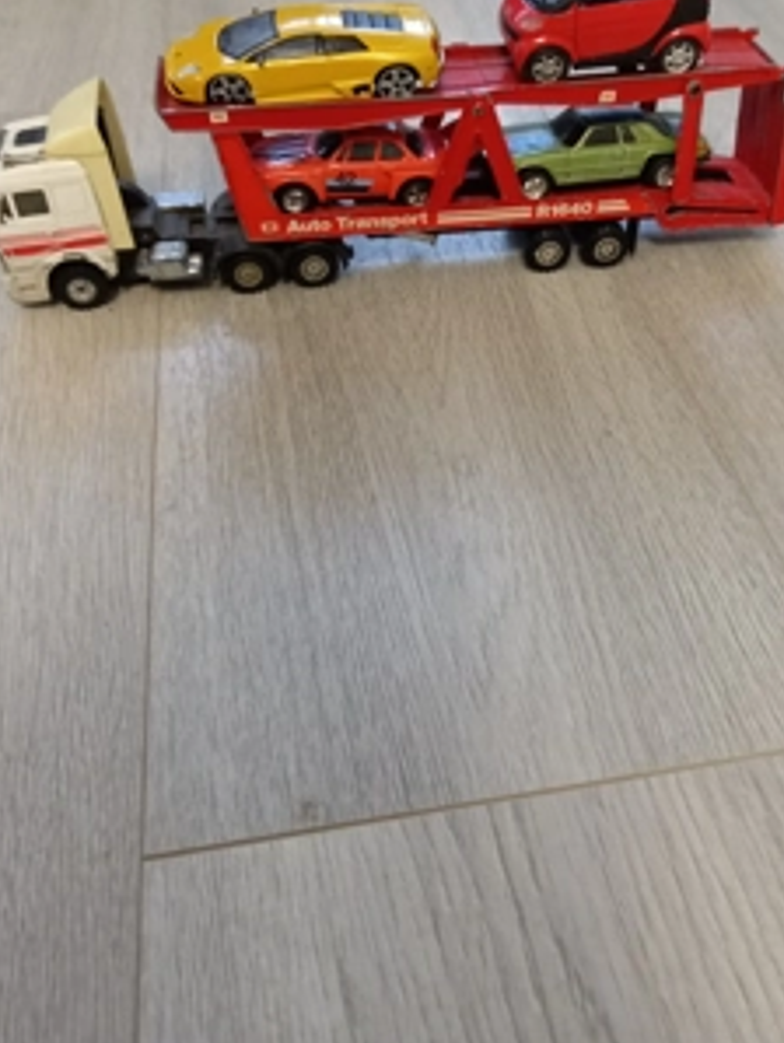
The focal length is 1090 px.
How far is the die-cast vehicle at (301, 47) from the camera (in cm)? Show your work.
Endpoints: (160, 61), (442, 44)
True span ≈ 10.7 cm
Span in pixels = √((442 - 160)² + (61 - 44)²) = 283 px
Distance = focal length × true span / span in pixels = 1090 × 10.7 / 283 = 41.2 cm
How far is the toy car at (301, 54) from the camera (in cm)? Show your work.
Endpoints: (160, 61), (442, 44)
True span ≈ 10.7 cm
Span in pixels = √((442 - 160)² + (61 - 44)²) = 283 px
Distance = focal length × true span / span in pixels = 1090 × 10.7 / 283 = 41.2 cm
